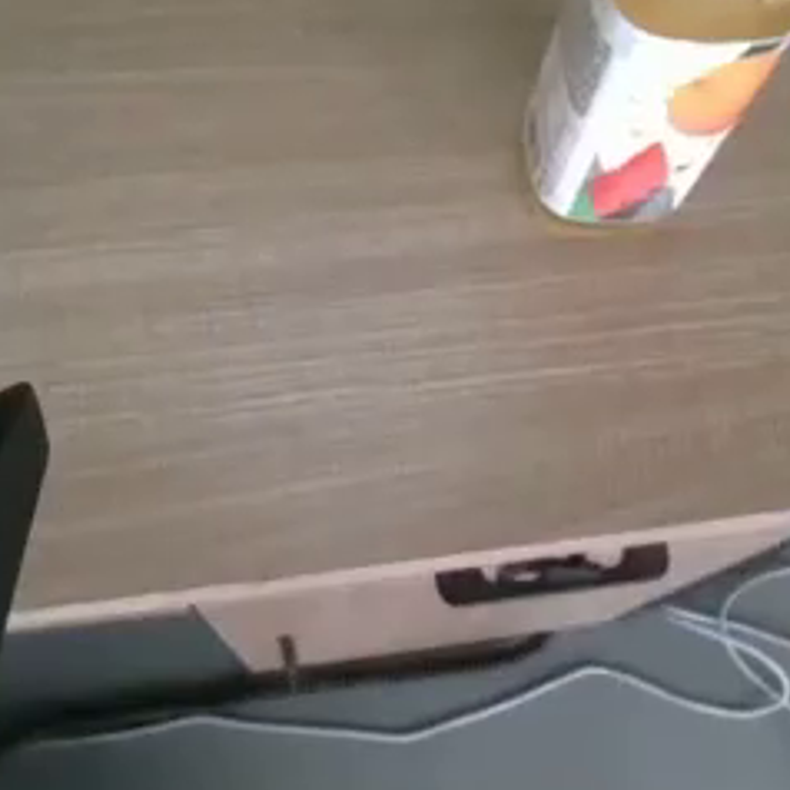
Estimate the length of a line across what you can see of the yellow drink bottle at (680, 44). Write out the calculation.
Physical size ≈ 6.7 cm
Edge pixels: (562, 6), (771, 73)
Size in the image = √((771 - 562)² + (73 - 6)²) = 219 px
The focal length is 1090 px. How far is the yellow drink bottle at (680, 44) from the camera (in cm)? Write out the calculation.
Distance from the camera = focal length · physical size / size in the image = 1090 · 6.7 / 219 = 33.3 cm
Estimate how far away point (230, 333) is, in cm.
40.3
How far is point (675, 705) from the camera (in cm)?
113.6
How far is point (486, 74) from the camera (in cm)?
44.0
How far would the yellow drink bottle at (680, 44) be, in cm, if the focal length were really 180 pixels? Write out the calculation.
Distance from the camera = focal length · physical size / size in the image = 180 · 6.7 / 219 = 5.5 cm
